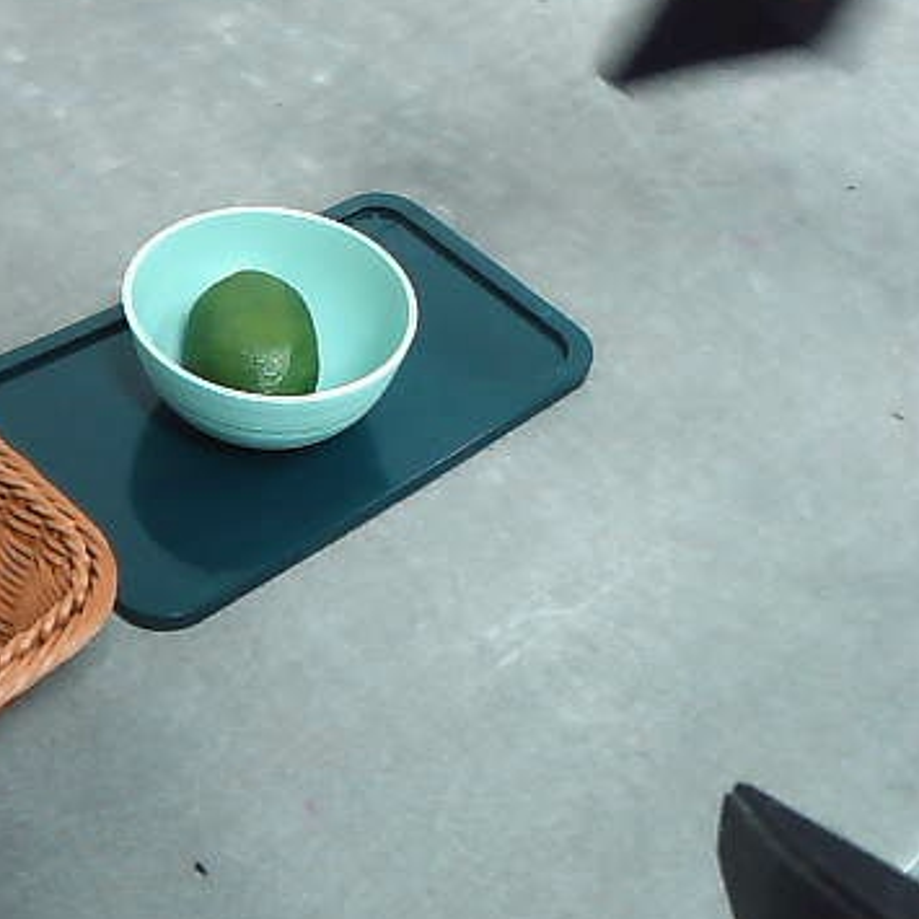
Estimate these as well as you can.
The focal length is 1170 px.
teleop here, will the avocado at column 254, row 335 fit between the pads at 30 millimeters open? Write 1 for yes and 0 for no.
0
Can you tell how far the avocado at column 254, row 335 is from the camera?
0.483 meters
